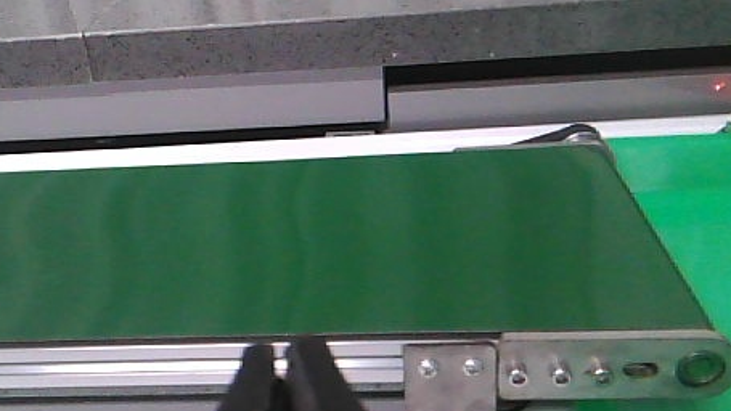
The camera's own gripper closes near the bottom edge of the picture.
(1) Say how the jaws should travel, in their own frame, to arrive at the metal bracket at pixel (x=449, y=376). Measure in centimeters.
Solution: The fingertips will meet the metal bracket at pixel (x=449, y=376) after a gripper-frame move of 5.9 cm to the right, 9.8 cm down and 15.2 cm forward.
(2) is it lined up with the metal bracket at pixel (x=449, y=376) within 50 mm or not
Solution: No.
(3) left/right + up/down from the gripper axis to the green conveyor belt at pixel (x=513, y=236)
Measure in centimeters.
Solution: In the end effector's frame, pointing the fingers straight at the green conveyor belt at pixel (x=513, y=236) calls for a shift of 9.7 cm to the right and 7.0 cm down.
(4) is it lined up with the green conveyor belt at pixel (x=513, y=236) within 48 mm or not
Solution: No.
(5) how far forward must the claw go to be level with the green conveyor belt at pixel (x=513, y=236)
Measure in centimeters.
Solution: The green conveyor belt at pixel (x=513, y=236) is 21.6 cm ahead.
